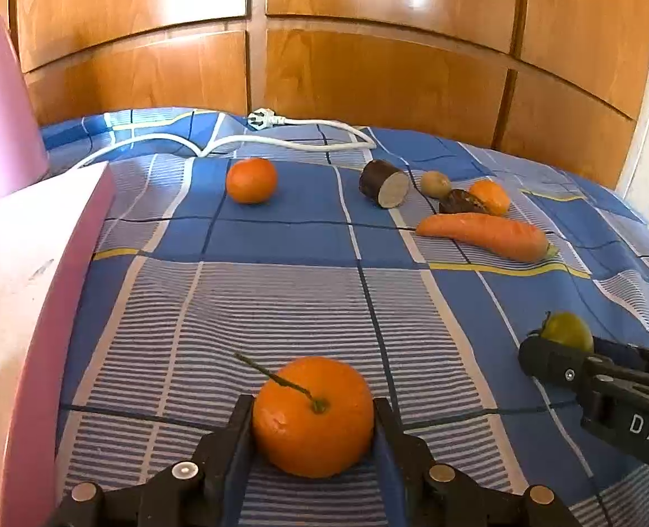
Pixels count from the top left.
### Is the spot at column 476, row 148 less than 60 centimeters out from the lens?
yes

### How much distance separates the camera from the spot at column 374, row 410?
about 10.4 centimeters

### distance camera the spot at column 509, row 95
about 44.9 centimeters

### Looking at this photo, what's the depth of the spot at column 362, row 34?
about 38.9 centimeters

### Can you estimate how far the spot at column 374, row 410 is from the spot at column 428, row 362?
about 4.9 centimeters

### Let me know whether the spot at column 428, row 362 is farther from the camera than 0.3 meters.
no

